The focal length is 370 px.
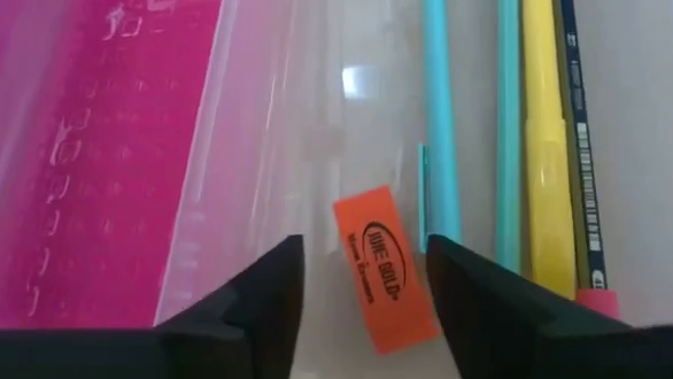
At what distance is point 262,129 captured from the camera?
0.496 feet

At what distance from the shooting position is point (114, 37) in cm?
18.9

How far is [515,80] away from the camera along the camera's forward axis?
0.409 feet

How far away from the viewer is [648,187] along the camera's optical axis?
0.374 feet

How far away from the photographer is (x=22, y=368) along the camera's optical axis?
0.036 m

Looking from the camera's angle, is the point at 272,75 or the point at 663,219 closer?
the point at 663,219

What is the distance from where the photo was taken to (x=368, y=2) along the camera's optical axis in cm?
15.8

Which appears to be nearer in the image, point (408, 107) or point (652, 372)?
point (652, 372)

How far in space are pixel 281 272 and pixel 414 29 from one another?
11.5 centimetres

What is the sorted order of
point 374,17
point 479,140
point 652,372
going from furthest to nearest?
1. point 374,17
2. point 479,140
3. point 652,372

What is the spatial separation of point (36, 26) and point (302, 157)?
162 millimetres

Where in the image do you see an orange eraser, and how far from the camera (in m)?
(385, 269), 0.114 m

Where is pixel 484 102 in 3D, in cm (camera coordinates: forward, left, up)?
(13.3, -5.3, 3.1)

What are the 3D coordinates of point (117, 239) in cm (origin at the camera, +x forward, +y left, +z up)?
(15.2, 9.1, -2.1)

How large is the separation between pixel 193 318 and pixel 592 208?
109mm

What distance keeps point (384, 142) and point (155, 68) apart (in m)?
0.118

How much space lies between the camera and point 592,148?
12.1 centimetres

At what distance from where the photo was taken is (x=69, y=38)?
19.2 centimetres
